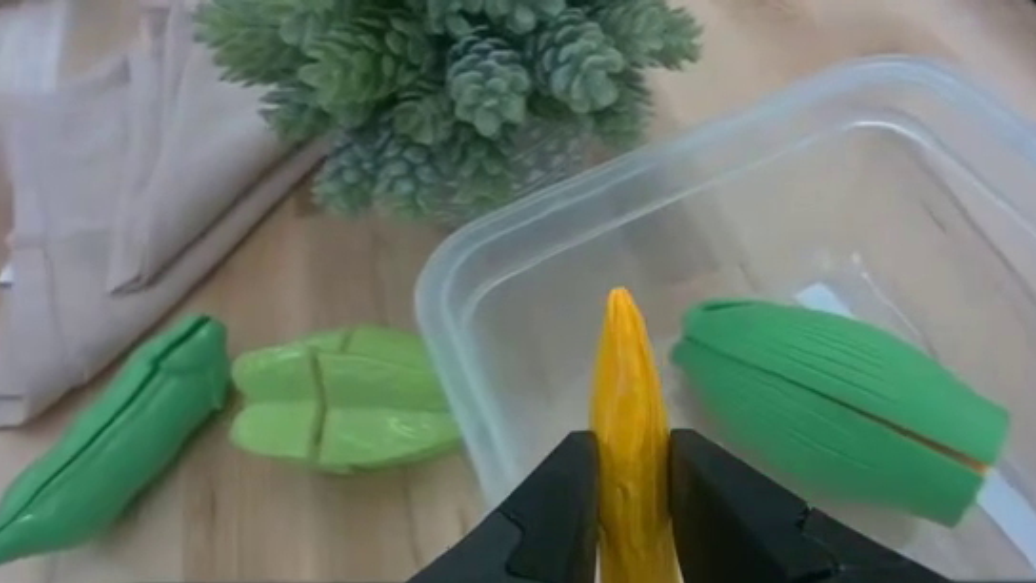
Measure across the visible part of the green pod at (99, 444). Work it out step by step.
Physical size ~ 3.0 cm
Opposite edges: (74, 421), (143, 486)
Apparent size = sqrt((143 - 74)**2 + (486 - 421)**2) = 95 px
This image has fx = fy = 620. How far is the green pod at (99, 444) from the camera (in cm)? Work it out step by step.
Distance from the camera = focal length * physical size / apparent size = 620 * 3.0 / 95 = 19.6 cm
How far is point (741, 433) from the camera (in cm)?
17.9
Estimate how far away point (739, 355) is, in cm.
17.3
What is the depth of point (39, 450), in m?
0.23
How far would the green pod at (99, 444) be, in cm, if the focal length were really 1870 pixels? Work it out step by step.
Distance from the camera = focal length * physical size / apparent size = 1870 * 3.0 / 95 = 59.1 cm
